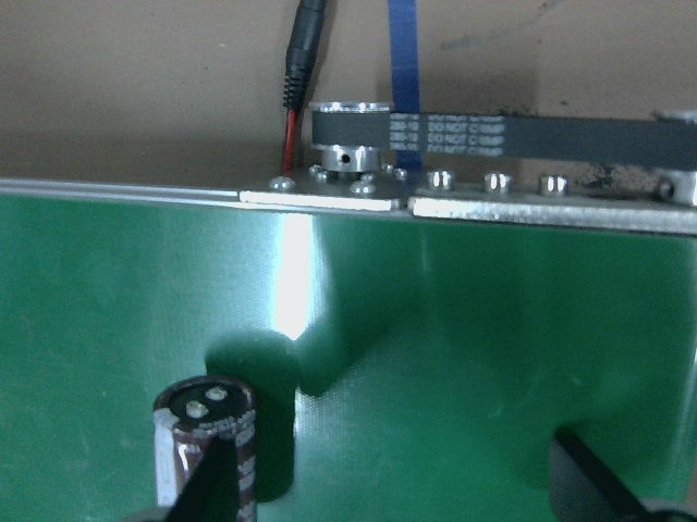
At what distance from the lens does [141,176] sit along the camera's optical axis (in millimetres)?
231

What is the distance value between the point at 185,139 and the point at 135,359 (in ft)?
0.326

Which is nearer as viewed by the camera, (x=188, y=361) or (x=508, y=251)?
(x=508, y=251)

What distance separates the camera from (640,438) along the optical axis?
0.428 feet

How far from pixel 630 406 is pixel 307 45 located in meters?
0.157

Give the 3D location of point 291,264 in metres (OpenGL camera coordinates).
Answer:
(-0.018, -0.002, -0.143)

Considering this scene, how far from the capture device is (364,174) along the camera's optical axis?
0.159 m

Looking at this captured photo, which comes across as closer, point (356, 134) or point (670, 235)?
point (670, 235)

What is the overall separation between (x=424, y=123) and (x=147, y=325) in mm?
108

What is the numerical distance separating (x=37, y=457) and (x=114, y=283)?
0.090 meters

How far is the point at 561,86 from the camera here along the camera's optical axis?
0.175 metres

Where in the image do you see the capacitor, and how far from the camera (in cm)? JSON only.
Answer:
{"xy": [202, 448], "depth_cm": 13.7}

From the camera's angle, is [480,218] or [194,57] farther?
[194,57]

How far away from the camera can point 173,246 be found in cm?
15.3

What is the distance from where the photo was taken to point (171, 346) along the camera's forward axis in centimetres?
16.4

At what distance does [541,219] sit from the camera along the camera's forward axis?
119 millimetres

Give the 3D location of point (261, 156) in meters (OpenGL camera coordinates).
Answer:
(-0.039, 0.043, -0.212)

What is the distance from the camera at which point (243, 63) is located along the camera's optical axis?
0.203 m
